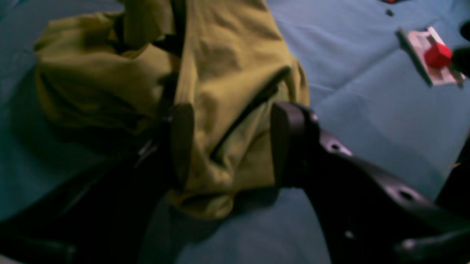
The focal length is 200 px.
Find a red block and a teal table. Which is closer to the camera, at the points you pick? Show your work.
Red block: pixel (435, 56), depth ≈ 30.6 cm
Teal table: pixel (367, 110), depth ≈ 24.5 cm
Depths: 24.5 < 30.6
Closer to the camera: teal table
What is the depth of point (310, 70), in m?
0.258
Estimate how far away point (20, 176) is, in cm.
15.8
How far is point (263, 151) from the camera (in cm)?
15.9
